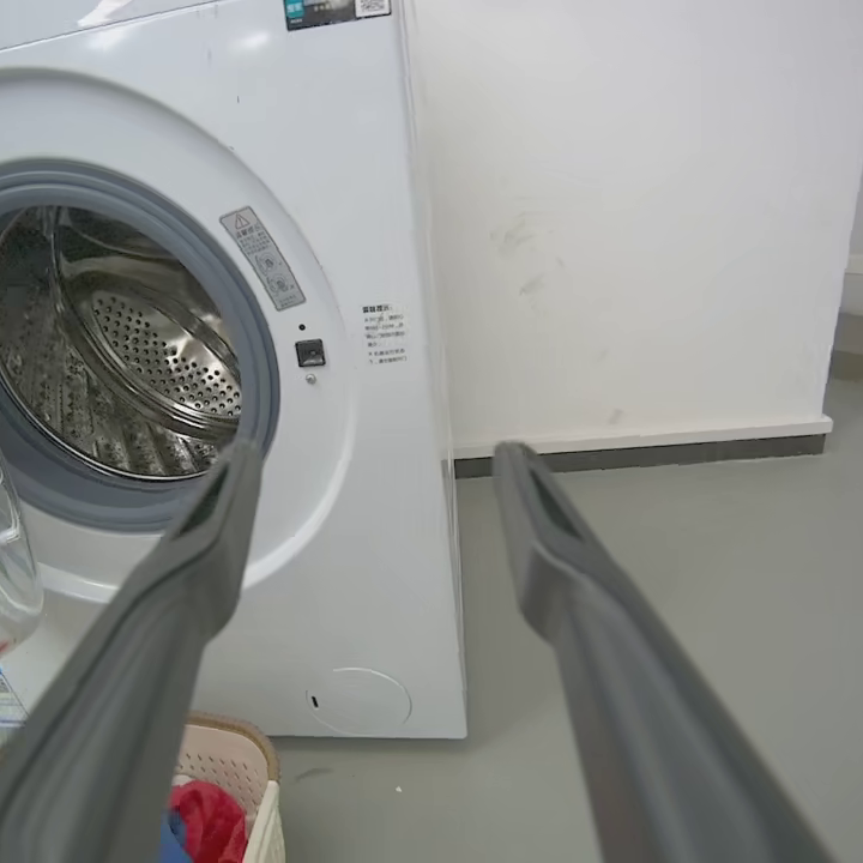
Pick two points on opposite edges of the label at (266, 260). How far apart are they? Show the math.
Physical span ≈ 8.0 cm
Opposite edges: (235, 211), (294, 304)
Apparent span = √((294 - 235)² + (304 - 211)²) = 110 px
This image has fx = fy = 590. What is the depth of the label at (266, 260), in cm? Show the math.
Depth = focal length · physical span / apparent span = 590 · 8.0 / 110 = 42.9 cm
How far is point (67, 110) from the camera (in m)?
0.42
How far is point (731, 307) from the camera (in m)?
0.98
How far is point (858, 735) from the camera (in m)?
0.61
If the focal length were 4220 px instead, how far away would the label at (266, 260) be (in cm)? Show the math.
Depth = focal length · physical span / apparent span = 4220 · 8.0 / 110 = 306.9 cm
